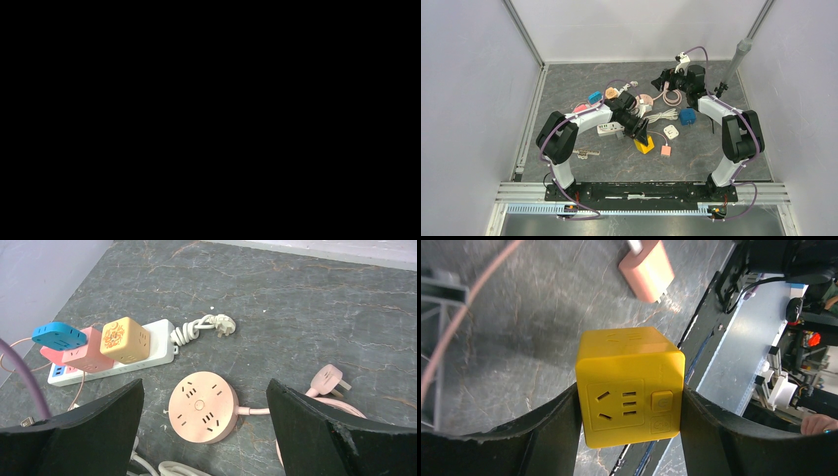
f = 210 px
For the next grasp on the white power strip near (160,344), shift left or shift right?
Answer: Horizontally, the white power strip near (160,344) is offset from the gripper to the left.
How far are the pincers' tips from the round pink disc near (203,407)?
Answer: The Euclidean distance from the gripper fingertips to the round pink disc near (203,407) is 15.5 cm.
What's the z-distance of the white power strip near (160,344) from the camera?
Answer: The z-distance from the camera to the white power strip near (160,344) is 36.9 cm.
